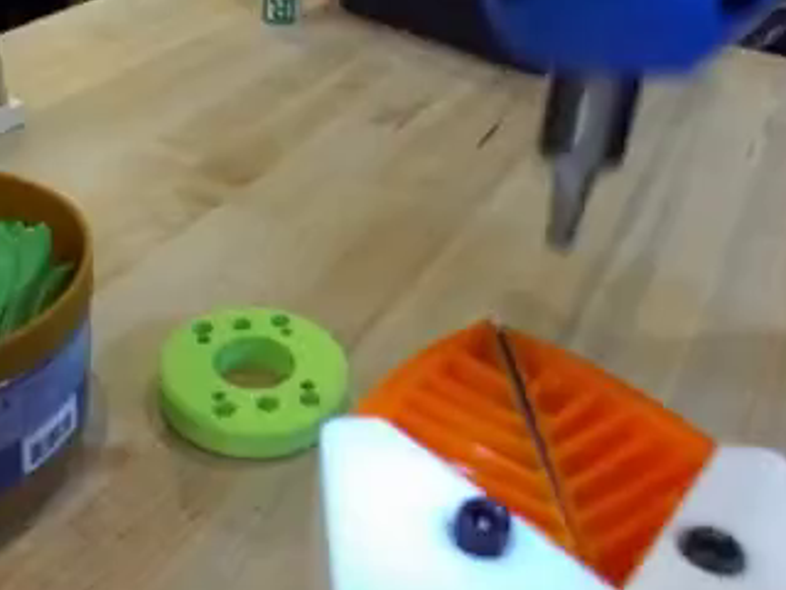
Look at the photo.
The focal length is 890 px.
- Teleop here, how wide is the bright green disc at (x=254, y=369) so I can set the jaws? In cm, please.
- 8 cm
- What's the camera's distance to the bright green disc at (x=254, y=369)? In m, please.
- 0.43 m
